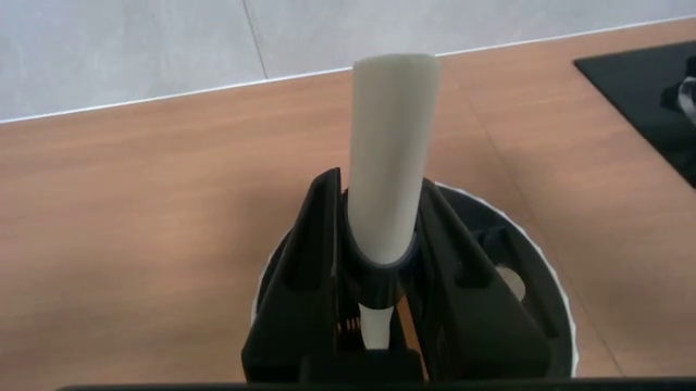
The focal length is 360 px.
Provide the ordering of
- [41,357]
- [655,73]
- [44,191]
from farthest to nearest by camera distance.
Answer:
[655,73] > [44,191] > [41,357]

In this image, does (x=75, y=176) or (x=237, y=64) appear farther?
(x=237, y=64)

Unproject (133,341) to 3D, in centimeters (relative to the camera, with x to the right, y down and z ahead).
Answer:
(-21.3, 13.9, 34.2)

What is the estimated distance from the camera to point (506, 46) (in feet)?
2.100

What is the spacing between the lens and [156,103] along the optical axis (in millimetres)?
577

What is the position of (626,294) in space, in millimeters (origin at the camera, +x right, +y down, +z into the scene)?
(287, 96, 353)

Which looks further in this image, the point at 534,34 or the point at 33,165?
the point at 534,34

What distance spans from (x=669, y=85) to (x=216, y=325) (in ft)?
2.451

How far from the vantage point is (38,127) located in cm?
55.2

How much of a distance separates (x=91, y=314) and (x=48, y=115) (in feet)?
1.340

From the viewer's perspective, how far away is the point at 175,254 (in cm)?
39.9

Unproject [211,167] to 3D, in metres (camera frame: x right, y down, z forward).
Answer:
(-0.187, -0.047, 0.481)

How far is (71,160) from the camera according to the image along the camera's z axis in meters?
0.503

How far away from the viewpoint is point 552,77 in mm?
580

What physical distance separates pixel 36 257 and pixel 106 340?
0.158 m

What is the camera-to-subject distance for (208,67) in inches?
23.33

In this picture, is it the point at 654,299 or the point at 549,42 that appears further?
the point at 549,42

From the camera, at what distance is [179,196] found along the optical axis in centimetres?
45.2

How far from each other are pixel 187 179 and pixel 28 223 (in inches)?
7.93

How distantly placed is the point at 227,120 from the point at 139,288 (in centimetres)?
28.0

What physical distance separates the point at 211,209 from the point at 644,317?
486 millimetres

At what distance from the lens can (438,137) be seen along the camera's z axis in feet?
1.635

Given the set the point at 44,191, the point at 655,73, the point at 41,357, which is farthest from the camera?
the point at 655,73
